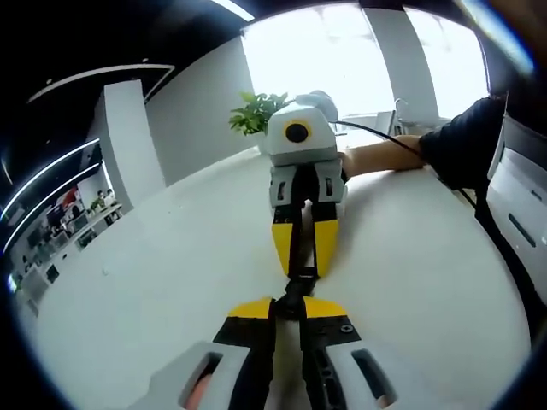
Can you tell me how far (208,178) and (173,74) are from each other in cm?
373.1

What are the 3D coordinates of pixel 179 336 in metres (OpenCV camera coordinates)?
(-0.084, 0.102, 0.106)

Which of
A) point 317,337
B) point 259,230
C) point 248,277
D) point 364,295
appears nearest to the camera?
point 317,337

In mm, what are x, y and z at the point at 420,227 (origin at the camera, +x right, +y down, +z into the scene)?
(154, 16, 155)

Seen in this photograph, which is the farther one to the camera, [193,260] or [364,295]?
[193,260]

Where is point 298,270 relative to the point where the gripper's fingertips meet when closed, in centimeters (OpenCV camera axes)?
(1.8, -0.1, 2.5)

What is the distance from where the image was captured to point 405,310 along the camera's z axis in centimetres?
8.9

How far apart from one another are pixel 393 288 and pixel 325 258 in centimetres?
6.3

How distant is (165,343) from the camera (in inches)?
3.84

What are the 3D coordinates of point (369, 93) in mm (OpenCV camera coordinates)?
(1236, -1649, 1871)

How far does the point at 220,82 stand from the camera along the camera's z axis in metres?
2.39

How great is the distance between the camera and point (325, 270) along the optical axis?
0.14 metres

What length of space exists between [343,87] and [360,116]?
51.4 cm

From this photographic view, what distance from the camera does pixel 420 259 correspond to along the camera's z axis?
0.12 metres

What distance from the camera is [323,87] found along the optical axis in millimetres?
2076

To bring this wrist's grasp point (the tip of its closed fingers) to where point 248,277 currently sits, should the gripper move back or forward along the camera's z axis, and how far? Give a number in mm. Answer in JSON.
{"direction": "forward", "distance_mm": 36}

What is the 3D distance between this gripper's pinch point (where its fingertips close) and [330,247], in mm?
54

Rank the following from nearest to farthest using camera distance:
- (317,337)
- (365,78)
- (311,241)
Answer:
(317,337), (311,241), (365,78)

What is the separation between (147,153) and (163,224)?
3469mm

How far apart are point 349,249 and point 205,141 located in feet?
11.40

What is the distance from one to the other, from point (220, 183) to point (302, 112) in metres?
0.45

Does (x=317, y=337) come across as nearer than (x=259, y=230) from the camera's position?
Yes

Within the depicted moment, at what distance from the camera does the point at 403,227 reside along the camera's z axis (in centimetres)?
16.4

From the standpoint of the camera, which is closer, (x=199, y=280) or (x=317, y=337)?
(x=317, y=337)

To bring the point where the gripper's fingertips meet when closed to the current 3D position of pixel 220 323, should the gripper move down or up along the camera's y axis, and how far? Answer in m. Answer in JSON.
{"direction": "down", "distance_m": 0.037}

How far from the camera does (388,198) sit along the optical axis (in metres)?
0.23

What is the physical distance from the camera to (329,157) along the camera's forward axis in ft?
0.58
